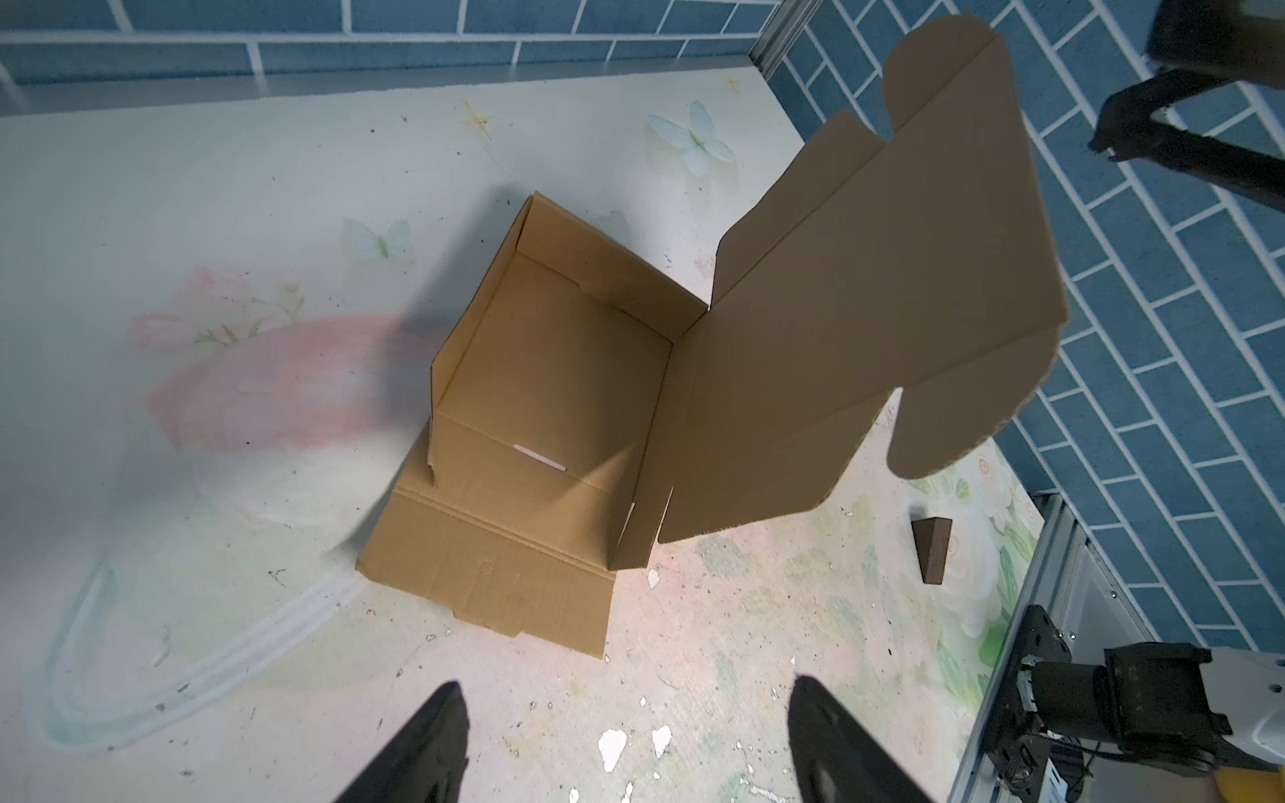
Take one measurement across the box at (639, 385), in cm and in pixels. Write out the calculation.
Actual span ≈ 32.2 cm
Edge pixels: (374, 531), (1034, 169)
Apparent span = sqrt((1034 - 374)^2 + (531 - 169)^2) = 753 px
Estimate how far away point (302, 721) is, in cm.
21.6
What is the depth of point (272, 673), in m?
0.216
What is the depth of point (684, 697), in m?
0.304
